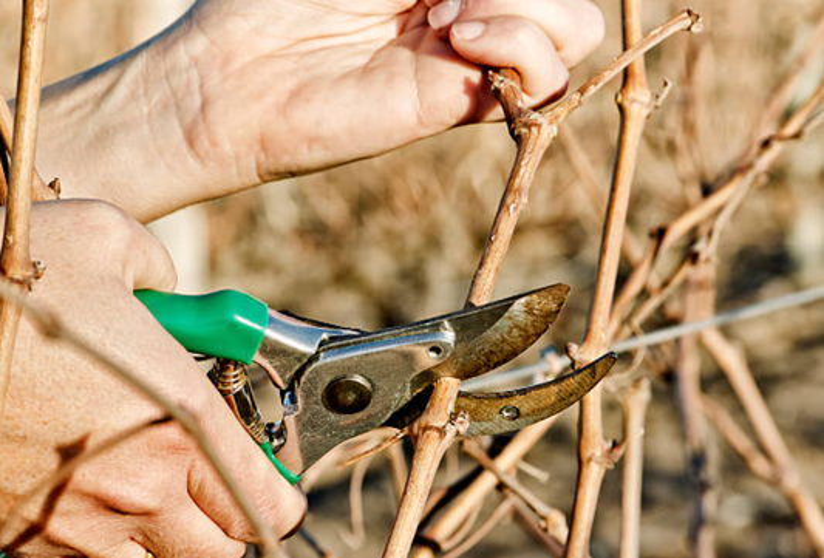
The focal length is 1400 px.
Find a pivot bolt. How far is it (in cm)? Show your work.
Position in the image: (348, 394)
Edges: (323, 399), (371, 390)
Apparent span = √((371 − 323)² + (399 − 390)²) = 49 px
Actual span ≈ 1.5 cm
Distance from the camera = focal length × actual span / apparent span = 1400 × 1.5 / 49 = 42.9 cm
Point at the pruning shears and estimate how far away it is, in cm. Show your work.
Position in the image: (368, 368)
Edges: (155, 317), (605, 373)
Apparent span = √((605 − 155)² + (373 − 317)²) = 453 px
Actual span ≈ 13.8 cm
Distance from the camera = focal length × actual span / apparent span = 1400 × 13.8 / 453 = 42.6 cm
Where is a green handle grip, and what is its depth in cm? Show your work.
Position in the image: (211, 322)
Edges: (135, 296), (263, 334)
Apparent span = √((263 − 135)² + (334 − 296)²) = 134 px
Actual span ≈ 4.0 cm
Distance from the camera = focal length × actual span / apparent span = 1400 × 4.0 / 134 = 41.8 cm
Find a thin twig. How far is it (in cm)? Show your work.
Position in the image: (517, 181)
Edges: (486, 302), (517, 76)
Apparent span = √((517 − 486)² + (302 − 76)²) = 228 px
Actual span ≈ 6.7 cm
Distance from the camera = focal length × actual span / apparent span = 1400 × 6.7 / 228 = 41.1 cm
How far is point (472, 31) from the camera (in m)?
0.474
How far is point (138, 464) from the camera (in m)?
0.384
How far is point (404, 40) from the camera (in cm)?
51.9
